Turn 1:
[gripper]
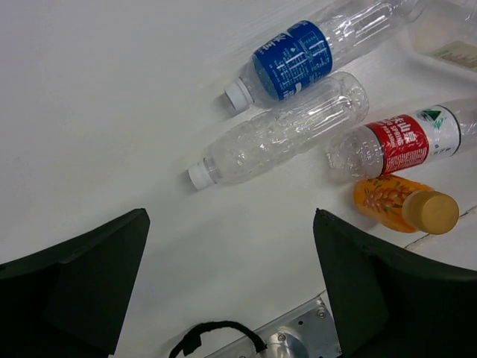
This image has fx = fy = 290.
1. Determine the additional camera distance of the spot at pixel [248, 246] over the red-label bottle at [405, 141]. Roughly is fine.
From the camera, the spot at pixel [248, 246] is more distant than the red-label bottle at [405, 141] by 64 mm.
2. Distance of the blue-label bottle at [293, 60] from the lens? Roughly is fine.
The blue-label bottle at [293, 60] is at a depth of 296 mm.
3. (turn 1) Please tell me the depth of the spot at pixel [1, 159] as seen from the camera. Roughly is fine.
The spot at pixel [1, 159] lies at roughly 347 mm from the camera.
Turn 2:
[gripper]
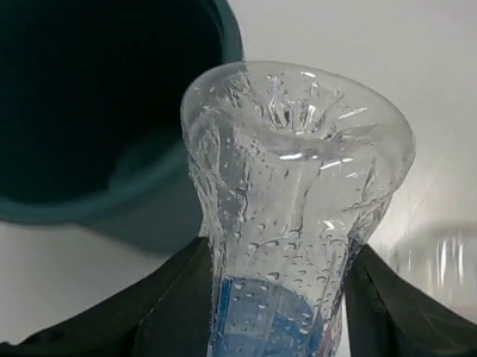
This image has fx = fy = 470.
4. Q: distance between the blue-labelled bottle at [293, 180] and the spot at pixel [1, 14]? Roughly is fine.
The estimated distance from the spot at pixel [1, 14] to the blue-labelled bottle at [293, 180] is 358 mm.
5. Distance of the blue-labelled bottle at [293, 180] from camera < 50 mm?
No.
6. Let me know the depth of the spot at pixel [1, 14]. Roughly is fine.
The photo places the spot at pixel [1, 14] at a depth of 388 mm.
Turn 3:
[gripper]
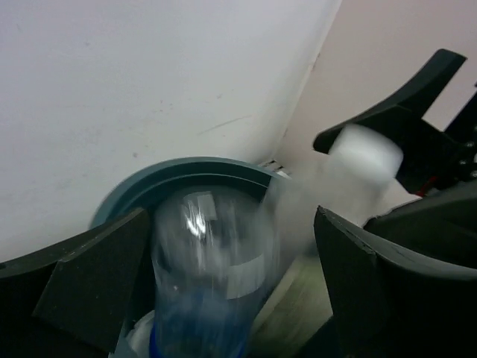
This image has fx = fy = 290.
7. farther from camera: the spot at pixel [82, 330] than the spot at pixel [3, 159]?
No.
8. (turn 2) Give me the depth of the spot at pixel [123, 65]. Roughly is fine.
The camera is separated from the spot at pixel [123, 65] by 468 mm.
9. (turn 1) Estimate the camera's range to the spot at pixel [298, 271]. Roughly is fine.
By my estimate, the spot at pixel [298, 271] is 383 mm from the camera.
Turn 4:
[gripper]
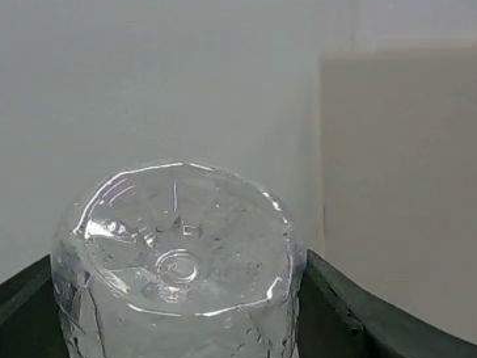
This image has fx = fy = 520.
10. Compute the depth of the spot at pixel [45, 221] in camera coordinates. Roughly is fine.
Measured from the camera, the spot at pixel [45, 221] is 460 mm away.
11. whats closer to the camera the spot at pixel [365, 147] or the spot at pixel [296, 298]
Comparing the spot at pixel [365, 147] with the spot at pixel [296, 298], the nearer to the camera is the spot at pixel [296, 298].
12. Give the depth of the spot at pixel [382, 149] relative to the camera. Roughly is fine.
From the lens, the spot at pixel [382, 149] is about 776 mm away.
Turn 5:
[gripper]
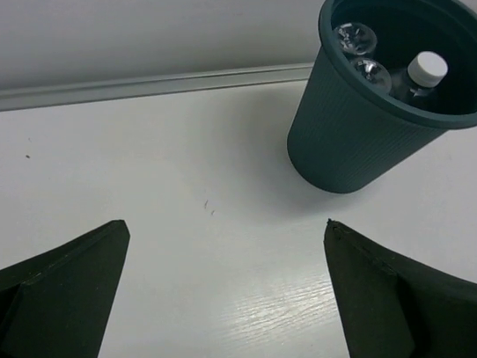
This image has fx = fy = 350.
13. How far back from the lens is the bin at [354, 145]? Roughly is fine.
Measured from the camera, the bin at [354, 145] is 438 mm away.
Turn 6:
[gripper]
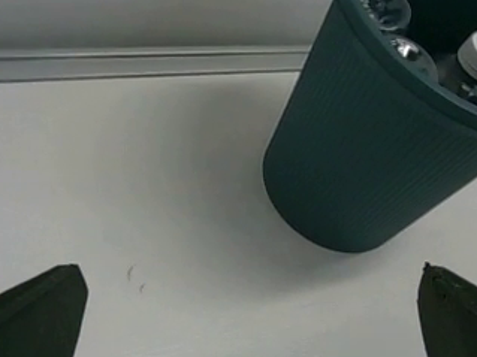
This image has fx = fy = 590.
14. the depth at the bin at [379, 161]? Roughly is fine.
Seen from the camera, the bin at [379, 161] lies at a depth of 458 mm.
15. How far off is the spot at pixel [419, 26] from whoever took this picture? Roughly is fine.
The estimated depth of the spot at pixel [419, 26] from the camera is 554 mm.
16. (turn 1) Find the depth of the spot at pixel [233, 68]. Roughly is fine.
The depth of the spot at pixel [233, 68] is 349 mm.
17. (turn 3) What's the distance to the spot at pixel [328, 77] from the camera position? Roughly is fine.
In camera coordinates, the spot at pixel [328, 77] has a depth of 733 mm.
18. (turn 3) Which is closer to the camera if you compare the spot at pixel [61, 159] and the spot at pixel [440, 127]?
Between the spot at pixel [61, 159] and the spot at pixel [440, 127], the one that comes first in depth is the spot at pixel [61, 159].
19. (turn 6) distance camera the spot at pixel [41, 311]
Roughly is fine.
The camera sees the spot at pixel [41, 311] at a depth of 125 mm.
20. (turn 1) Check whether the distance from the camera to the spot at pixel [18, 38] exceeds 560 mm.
No.
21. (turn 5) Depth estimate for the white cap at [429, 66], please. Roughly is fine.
Looking through the camera, the white cap at [429, 66] is about 401 mm away.
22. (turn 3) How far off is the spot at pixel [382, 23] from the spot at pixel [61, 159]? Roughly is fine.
A straight line from the spot at pixel [61, 159] to the spot at pixel [382, 23] would be 669 mm long.
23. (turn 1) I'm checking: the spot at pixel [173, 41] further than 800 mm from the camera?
No.
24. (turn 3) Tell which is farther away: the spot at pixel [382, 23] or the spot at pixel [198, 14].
Between the spot at pixel [382, 23] and the spot at pixel [198, 14], the greater distance from the camera belongs to the spot at pixel [382, 23].
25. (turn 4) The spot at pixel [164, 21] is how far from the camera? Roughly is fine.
Seen from the camera, the spot at pixel [164, 21] lies at a depth of 530 mm.
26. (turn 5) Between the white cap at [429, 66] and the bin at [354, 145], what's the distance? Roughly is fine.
A string stretched from the white cap at [429, 66] to the bin at [354, 145] would measure 123 mm.
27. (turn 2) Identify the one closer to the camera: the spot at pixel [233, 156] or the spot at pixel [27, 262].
Between the spot at pixel [27, 262] and the spot at pixel [233, 156], the nearer to the camera turns out to be the spot at pixel [233, 156].
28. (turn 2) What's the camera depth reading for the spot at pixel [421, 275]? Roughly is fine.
The distance between the lens and the spot at pixel [421, 275] is 478 mm.
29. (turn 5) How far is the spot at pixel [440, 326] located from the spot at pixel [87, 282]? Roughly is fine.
As the crow flies, the spot at pixel [440, 326] to the spot at pixel [87, 282] is 99 mm.
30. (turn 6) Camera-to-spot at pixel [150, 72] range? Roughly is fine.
The photo places the spot at pixel [150, 72] at a depth of 645 mm.
